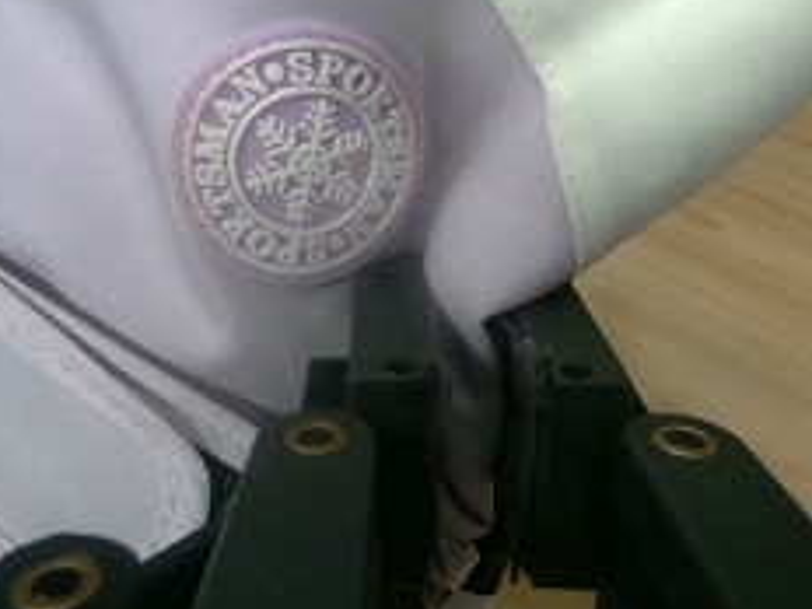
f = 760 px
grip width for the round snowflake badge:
2.8 cm.
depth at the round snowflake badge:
9.1 cm.
